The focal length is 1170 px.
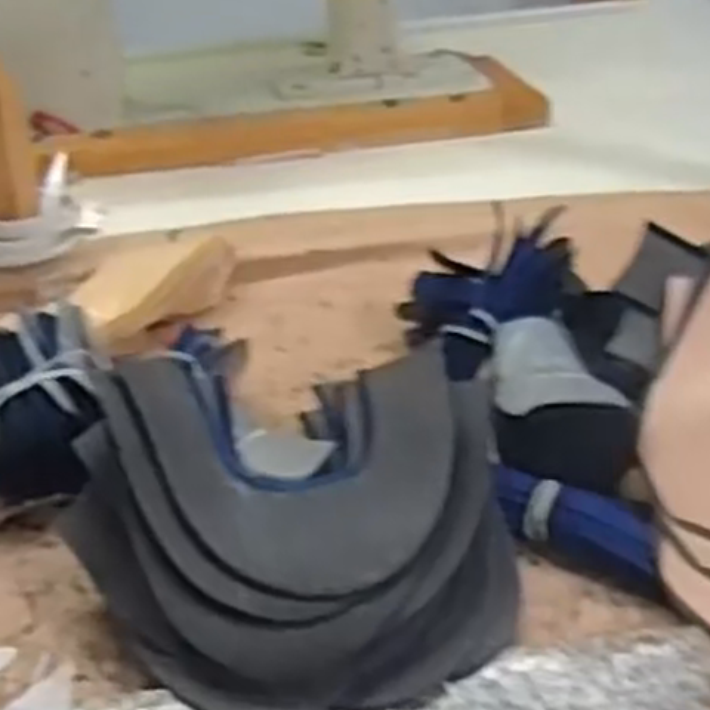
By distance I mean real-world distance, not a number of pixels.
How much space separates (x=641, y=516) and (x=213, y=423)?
24.3cm

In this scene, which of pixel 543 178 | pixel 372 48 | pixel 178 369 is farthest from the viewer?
pixel 372 48

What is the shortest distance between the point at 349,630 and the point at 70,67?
0.67 meters

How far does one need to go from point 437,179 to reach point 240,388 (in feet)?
1.10

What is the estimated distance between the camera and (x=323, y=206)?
3.351 feet

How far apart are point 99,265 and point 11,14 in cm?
28.5

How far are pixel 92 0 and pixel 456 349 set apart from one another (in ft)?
1.71

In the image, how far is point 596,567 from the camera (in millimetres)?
673

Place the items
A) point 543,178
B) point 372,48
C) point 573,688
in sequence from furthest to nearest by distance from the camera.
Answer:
point 372,48, point 543,178, point 573,688

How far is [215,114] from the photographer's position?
110.7cm

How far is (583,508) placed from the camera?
2.205ft

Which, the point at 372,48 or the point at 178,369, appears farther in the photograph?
the point at 372,48

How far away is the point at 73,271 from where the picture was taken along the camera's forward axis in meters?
0.88

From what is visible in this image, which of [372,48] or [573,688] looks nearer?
[573,688]

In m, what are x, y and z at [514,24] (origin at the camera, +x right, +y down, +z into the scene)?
(0.178, -0.372, 1.311)

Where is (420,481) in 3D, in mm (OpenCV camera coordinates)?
(34, 66, 627)

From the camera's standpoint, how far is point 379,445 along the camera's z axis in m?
0.67

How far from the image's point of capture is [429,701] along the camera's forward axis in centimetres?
57.6

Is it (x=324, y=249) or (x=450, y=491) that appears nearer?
(x=450, y=491)

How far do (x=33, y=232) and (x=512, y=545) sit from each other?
0.47 m

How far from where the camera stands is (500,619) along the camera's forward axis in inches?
24.55

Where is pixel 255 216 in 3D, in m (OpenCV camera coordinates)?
(-0.087, -0.120, 1.005)

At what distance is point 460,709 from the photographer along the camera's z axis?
573 millimetres
